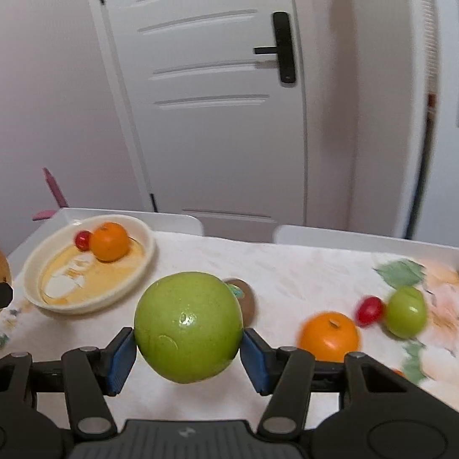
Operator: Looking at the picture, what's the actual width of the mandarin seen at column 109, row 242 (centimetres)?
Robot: 5.8 cm
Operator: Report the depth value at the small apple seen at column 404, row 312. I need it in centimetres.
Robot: 25.0 cm
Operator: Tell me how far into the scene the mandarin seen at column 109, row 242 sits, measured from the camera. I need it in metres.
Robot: 0.426 m
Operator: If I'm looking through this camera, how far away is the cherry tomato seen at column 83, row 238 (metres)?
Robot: 0.467 m
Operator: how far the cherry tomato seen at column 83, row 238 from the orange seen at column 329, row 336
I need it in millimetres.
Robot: 370 mm
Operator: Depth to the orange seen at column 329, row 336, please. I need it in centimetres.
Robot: 24.6 cm
